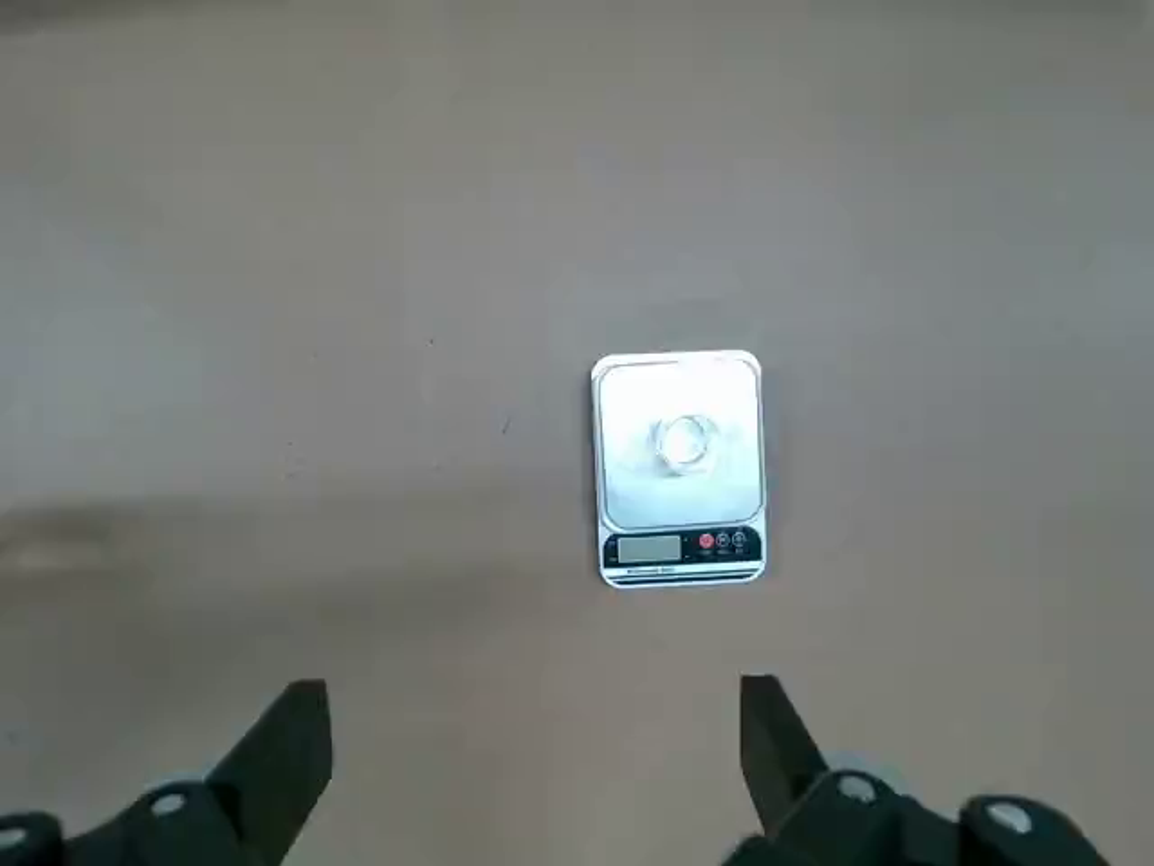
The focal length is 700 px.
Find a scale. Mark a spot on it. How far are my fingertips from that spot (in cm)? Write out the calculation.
Where the fingertips would meet: pixel (541, 681), depth ≈ 15.6 cm
Scale: pixel (678, 437), depth ≈ 59.4 cm
Forward = object depth − fingertip depth = 59.4 − 15.6 = 43.8 cm
Right of the fingertips ≈ 9.3 cm
Down from the fingertips ≈ -5.4 cm
Total distance = √(forward² + right² + down²) = √(43.8² + 9.3² + (-5.4)²) = 45.1 cm
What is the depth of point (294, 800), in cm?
12.1
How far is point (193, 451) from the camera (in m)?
0.61
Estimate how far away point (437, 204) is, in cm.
60.7
